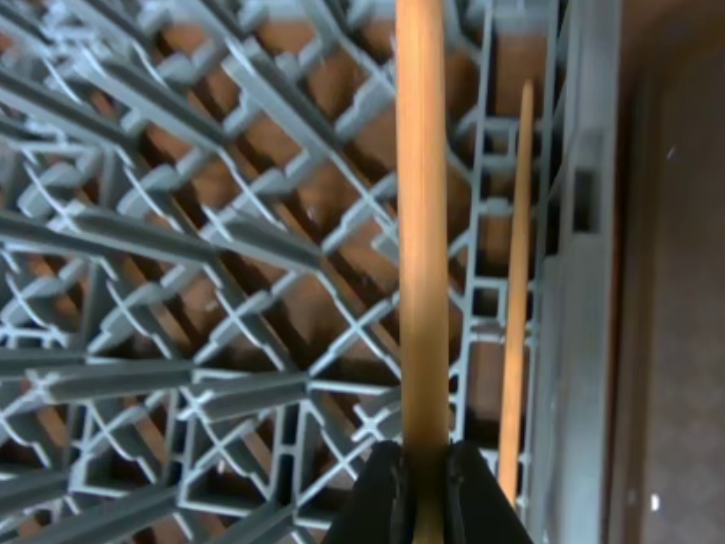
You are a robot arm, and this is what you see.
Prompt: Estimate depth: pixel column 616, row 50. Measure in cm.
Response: ~14.4 centimeters.

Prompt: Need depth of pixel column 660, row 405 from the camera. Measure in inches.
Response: ~8.4 inches.

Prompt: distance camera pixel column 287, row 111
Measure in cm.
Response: ~20.8 centimeters.

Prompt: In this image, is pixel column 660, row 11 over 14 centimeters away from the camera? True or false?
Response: True.

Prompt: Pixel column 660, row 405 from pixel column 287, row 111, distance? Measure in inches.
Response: ~7.1 inches.

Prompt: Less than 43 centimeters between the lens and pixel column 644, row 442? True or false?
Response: True.

